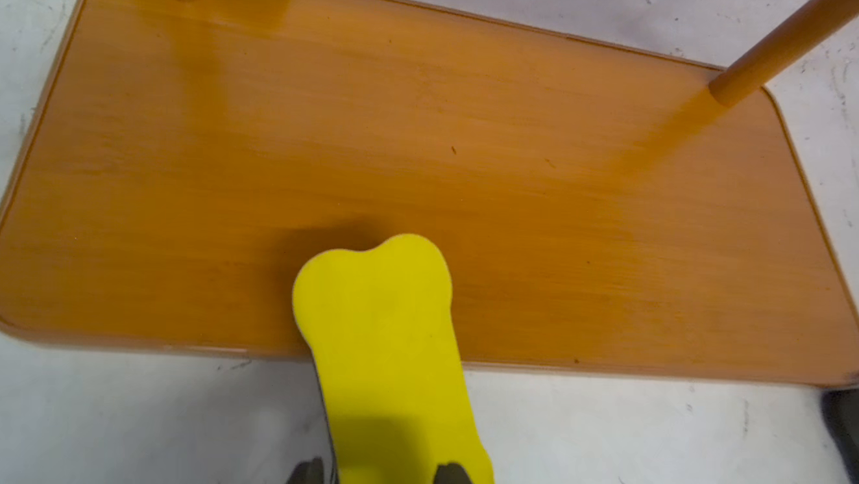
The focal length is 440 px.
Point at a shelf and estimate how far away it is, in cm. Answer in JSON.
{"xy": [379, 159], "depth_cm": 15.1}
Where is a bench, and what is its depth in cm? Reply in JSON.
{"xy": [161, 193], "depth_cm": 12.9}
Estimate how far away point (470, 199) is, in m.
0.153
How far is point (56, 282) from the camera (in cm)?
11.4
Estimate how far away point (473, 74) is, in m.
0.175
